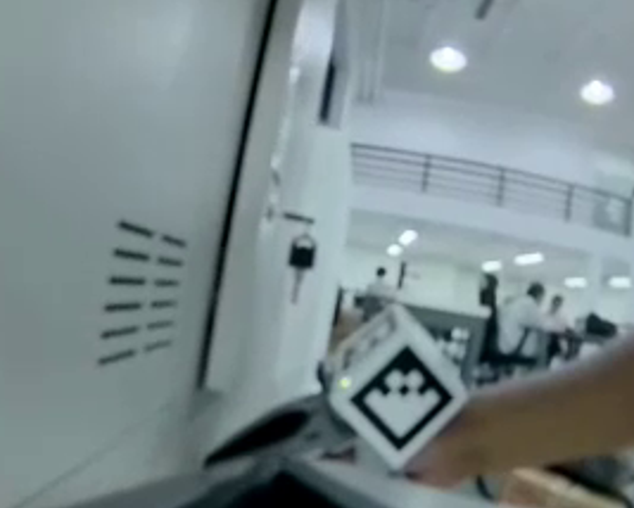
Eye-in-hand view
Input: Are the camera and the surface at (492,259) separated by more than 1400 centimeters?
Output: no
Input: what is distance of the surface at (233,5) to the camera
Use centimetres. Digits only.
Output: 19.5
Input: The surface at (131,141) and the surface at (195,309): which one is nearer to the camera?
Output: surface at (131,141)
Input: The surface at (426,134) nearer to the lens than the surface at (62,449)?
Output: no
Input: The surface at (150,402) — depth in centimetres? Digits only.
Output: 17.4
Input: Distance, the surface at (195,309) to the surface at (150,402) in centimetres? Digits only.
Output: 6.7
